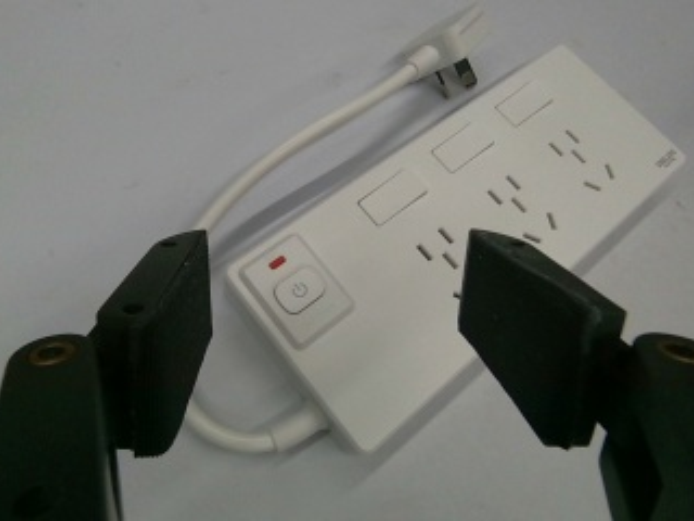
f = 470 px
- the plug located at [447, 51] camera depth: 22.9 cm
- 3D distance between the power button located at [300, 291] and the plug located at [447, 51]: 14.0 cm
- point [588, 153]-the power button located at [300, 291] closer to camera: The power button located at [300, 291]
- the strip located at [497, 205] distance from viewpoint: 20.8 cm
- depth reading for point [14, 222]: 19.0 cm
- lens-to-point [163, 205] distance: 20.6 cm
- sensor-to-point [74, 278] distance: 18.8 cm
